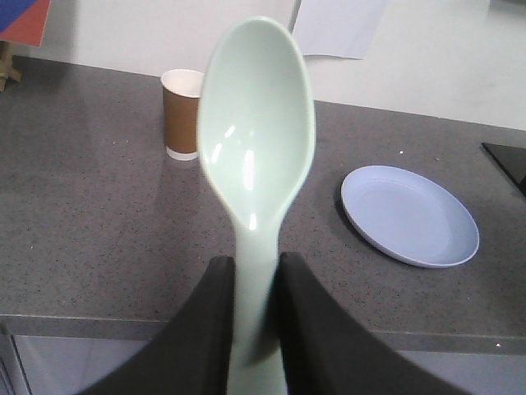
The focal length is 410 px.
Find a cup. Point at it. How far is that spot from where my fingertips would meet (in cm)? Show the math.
Where the fingertips would meet: at (254, 281), depth ≈ 12.0 cm
Cup: at (182, 84), depth ≈ 67.1 cm
Forward = object depth - fingertip depth = 67.1 - 12.0 = 55.1 cm
Right of the fingertips ≈ -11.8 cm
Down from the fingertips ≈ -18.8 cm
Straight-line distance = sqrt(forward^2 + right^2 + down^2) = sqrt(55.1^2 + (-11.8)^2 + (-18.8)^2) = 59.4 cm
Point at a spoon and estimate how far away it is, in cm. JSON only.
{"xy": [256, 129], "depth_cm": 13.4}
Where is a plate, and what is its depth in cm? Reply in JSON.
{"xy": [403, 213], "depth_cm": 68.7}
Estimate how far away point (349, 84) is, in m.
0.953
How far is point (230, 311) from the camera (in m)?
0.100
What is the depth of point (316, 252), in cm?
59.0
